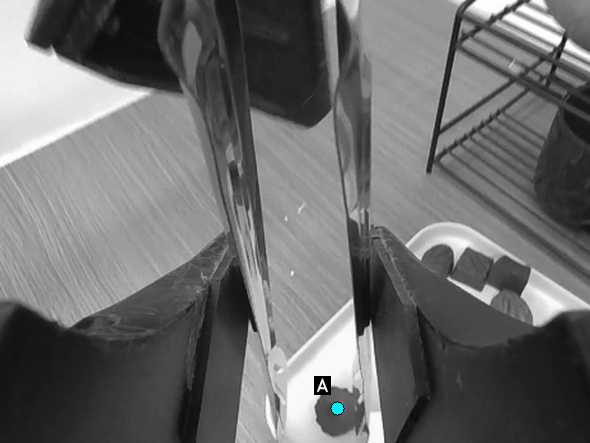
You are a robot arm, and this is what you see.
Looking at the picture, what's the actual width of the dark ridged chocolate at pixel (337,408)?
3.1 cm
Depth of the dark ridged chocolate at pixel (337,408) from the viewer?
31.2 cm
